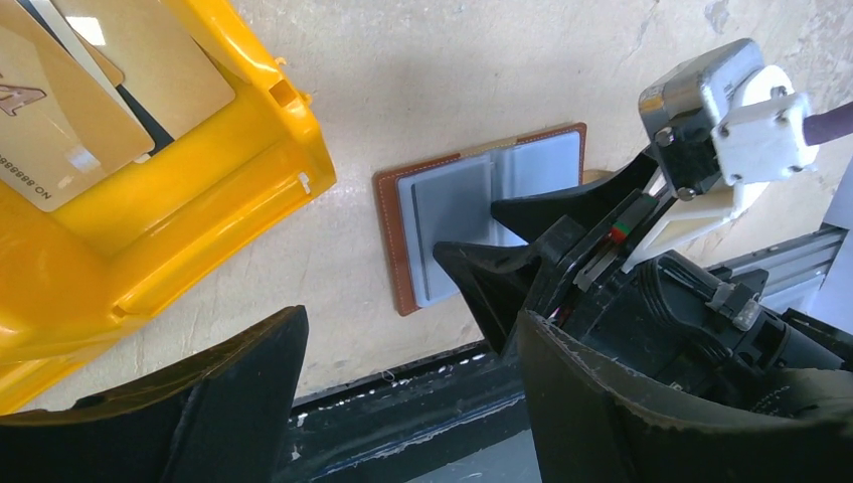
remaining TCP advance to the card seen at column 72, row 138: 69 mm
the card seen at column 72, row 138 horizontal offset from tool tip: Left 140 mm
